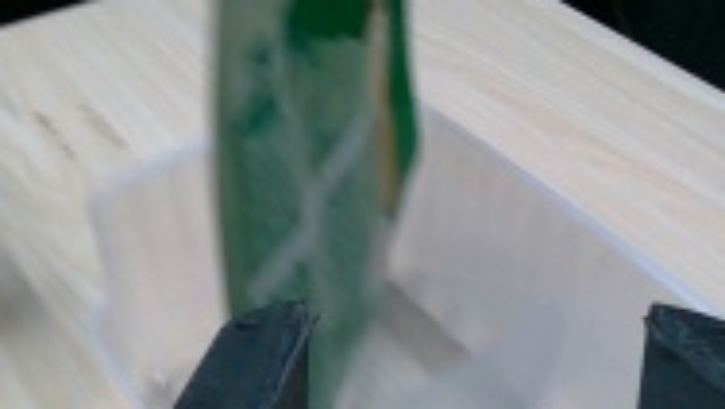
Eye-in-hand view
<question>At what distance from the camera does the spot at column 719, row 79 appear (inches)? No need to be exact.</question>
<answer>56 in</answer>
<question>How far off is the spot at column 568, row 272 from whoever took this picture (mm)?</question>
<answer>289 mm</answer>
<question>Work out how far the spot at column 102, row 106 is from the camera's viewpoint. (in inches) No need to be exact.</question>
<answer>19 in</answer>
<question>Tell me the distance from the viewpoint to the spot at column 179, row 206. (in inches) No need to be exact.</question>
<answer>12 in</answer>
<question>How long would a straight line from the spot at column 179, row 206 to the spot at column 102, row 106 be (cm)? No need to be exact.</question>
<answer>21 cm</answer>
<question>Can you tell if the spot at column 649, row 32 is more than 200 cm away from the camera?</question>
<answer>No</answer>
